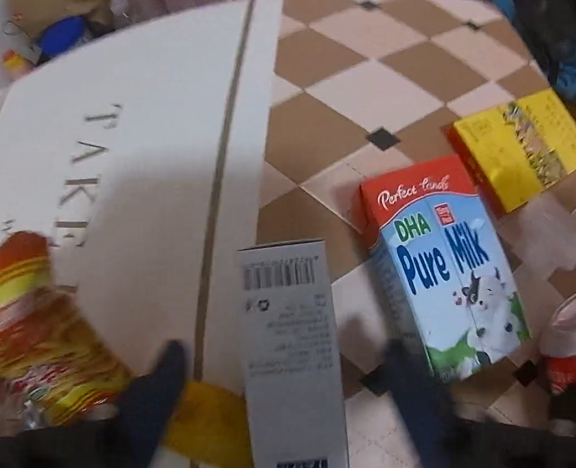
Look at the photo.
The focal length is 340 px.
Q1. The yellow wrapper seen at column 209, row 425 is how far from the camera (cm)?
A1. 10.6

Q2. How far is the grey barcode box seen at column 293, row 376 from where the picture was taken (cm)?
A2. 9.7

Q3. The orange snack packet seen at column 4, row 331 is how far from the camera (cm)?
A3. 7.5

